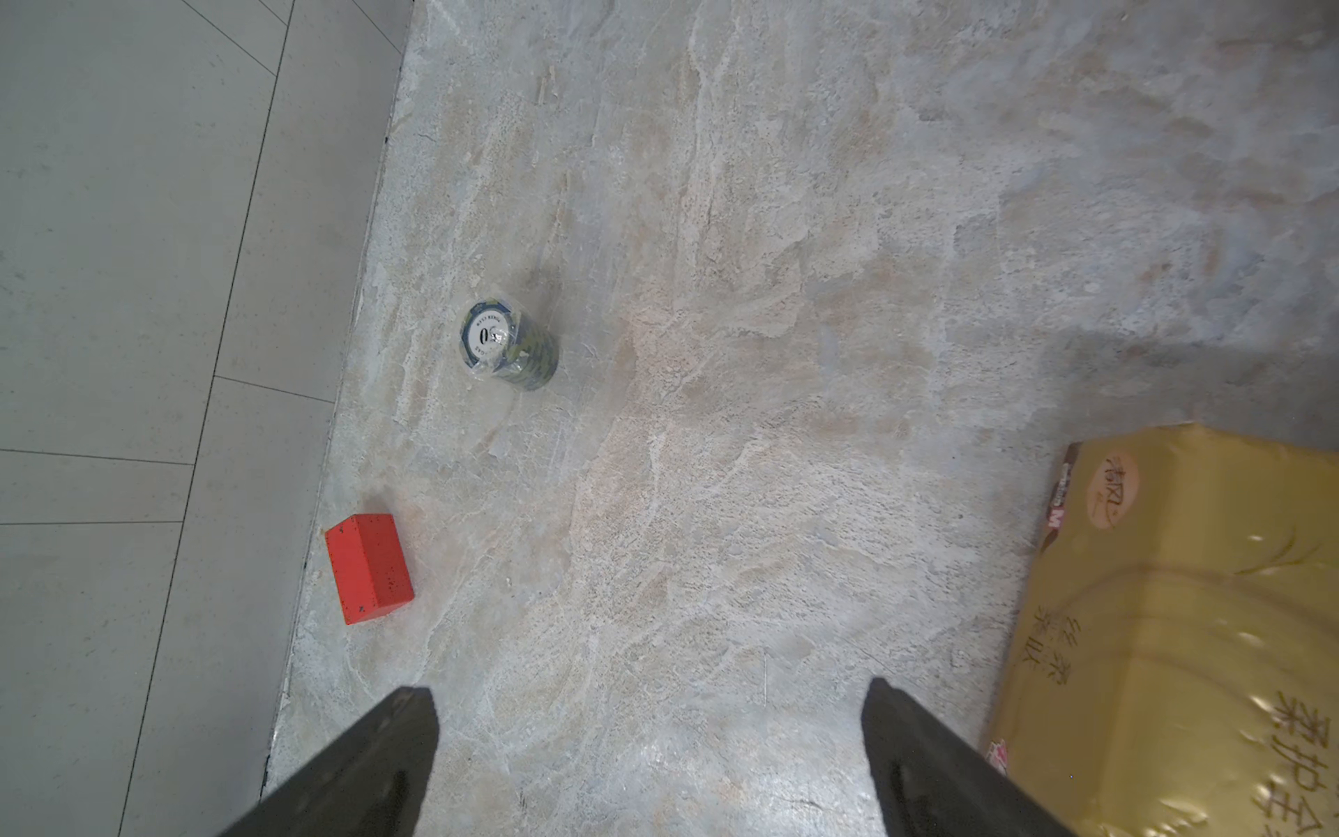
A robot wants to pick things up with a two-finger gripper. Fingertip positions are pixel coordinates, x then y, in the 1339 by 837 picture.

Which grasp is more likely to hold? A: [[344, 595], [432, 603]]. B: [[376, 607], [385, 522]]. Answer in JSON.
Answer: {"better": "A", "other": "too_narrow"}

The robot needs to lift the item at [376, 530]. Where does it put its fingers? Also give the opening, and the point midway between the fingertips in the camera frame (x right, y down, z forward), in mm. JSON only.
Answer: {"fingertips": [[356, 628], [428, 585]], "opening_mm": 63, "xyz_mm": [-166, 101, 299]}

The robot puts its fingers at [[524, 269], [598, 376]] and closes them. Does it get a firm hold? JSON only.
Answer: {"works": false, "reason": "slips"}

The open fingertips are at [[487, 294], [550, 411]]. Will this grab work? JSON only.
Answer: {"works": true}

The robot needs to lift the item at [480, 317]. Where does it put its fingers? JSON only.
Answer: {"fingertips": [[494, 403], [541, 294]]}

